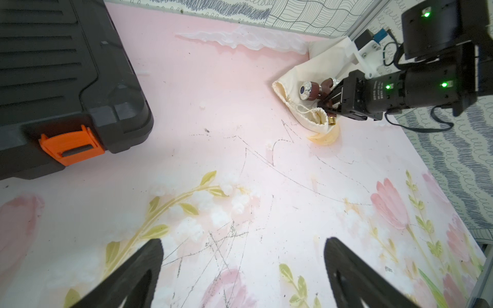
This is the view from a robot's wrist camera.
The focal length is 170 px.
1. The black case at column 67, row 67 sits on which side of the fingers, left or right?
Left
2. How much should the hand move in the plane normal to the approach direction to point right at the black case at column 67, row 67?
Left: 17.0 cm and up: 8.0 cm
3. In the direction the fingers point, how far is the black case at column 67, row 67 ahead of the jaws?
12.0 cm
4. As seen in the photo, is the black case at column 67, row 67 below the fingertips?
No
